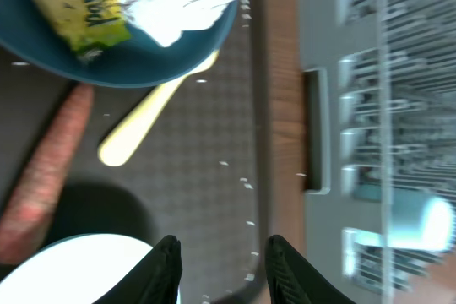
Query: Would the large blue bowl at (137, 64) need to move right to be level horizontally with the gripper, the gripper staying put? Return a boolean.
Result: true
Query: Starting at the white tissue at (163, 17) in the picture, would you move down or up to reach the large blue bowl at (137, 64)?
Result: down
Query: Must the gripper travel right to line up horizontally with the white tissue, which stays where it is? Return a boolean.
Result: false
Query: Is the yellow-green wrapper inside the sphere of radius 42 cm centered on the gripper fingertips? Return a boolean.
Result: true
